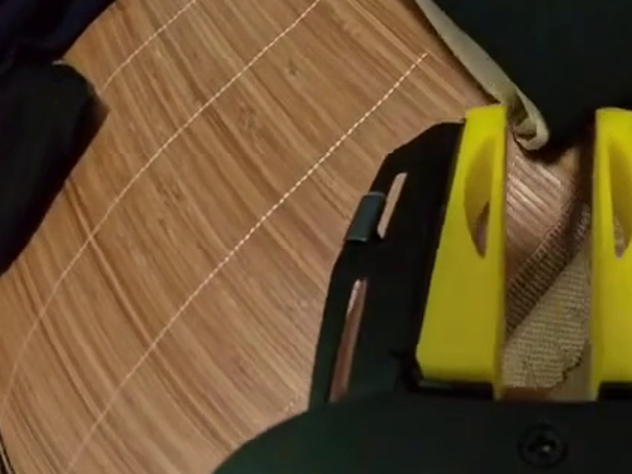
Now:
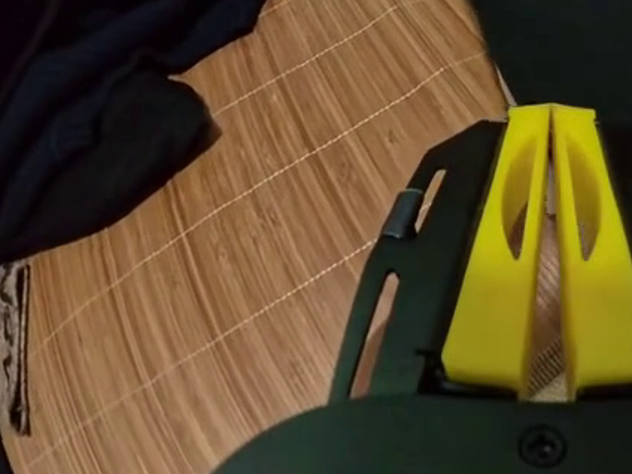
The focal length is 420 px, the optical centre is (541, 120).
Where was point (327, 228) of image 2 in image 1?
[235, 188]
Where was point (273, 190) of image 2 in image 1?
[170, 158]
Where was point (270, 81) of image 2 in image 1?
[151, 36]
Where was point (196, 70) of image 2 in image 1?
[75, 48]
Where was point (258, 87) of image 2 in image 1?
[140, 46]
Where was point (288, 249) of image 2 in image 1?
[199, 223]
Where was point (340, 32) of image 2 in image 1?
out of view
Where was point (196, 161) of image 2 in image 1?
[88, 149]
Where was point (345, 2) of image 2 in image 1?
out of view
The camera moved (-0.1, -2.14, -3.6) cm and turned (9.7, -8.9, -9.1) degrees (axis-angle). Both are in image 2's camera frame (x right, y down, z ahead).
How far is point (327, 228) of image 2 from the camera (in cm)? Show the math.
Match in image 1: (235, 188)
Lens distortion: too large to triangulate
Depth by eye ≈ 22.1 cm
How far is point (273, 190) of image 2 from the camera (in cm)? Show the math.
Match in image 1: (170, 158)
Lens distortion: too large to triangulate
Depth by eye ≈ 22.6 cm
